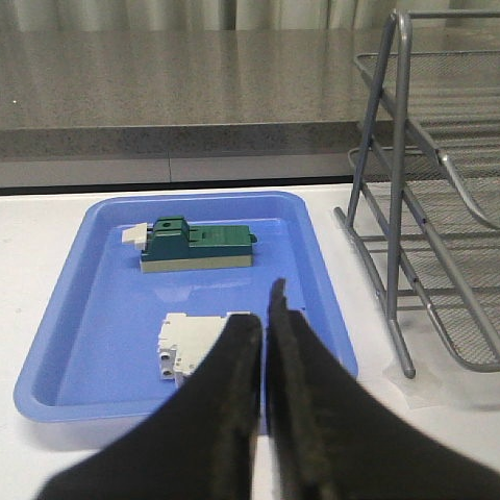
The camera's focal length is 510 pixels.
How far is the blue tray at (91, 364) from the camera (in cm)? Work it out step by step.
Actual size ~ 26.5 cm
Edges: (41, 323), (325, 269)
Apparent size = sqrt((325 - 41)**2 + (323 - 269)**2) = 289 px
Distance = focal length * actual size / apparent size = 510 * 26.5 / 289 = 46.8 cm
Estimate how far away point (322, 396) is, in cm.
7.8
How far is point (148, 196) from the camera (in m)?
0.638
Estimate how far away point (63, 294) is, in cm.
47.9
